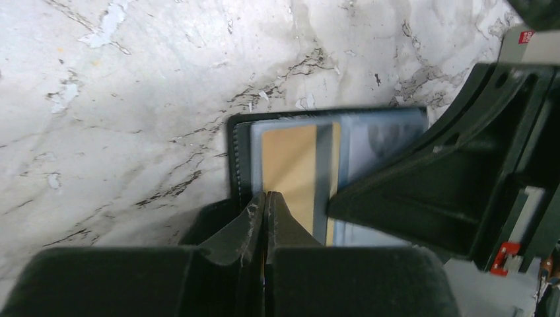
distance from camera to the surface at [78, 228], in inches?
4.3 in
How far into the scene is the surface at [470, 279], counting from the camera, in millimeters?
390 mm
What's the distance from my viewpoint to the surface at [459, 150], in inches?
5.5 in
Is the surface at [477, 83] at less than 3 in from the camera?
No
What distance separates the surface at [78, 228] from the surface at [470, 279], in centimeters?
46.0 cm
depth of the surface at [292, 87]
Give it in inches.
6.2 in
